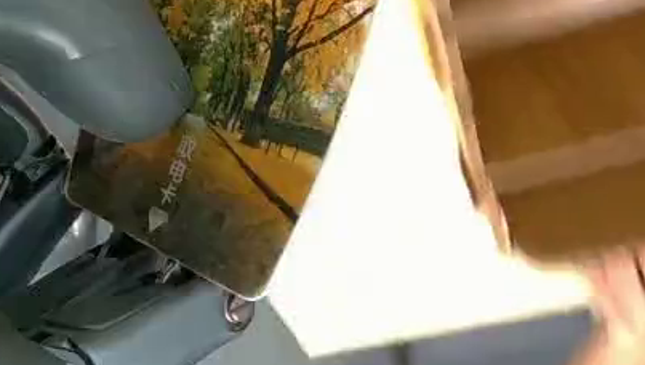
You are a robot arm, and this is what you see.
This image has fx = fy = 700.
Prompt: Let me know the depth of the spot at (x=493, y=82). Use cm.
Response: 24.9

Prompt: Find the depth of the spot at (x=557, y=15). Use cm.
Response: 24.9

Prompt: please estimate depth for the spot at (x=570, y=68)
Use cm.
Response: 24.5

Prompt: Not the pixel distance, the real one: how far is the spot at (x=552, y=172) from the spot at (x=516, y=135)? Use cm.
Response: 1.6

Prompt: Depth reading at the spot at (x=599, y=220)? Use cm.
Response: 23.9

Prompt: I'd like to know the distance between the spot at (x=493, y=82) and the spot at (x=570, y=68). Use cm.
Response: 2.4

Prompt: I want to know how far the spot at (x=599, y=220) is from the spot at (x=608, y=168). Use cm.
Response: 1.7

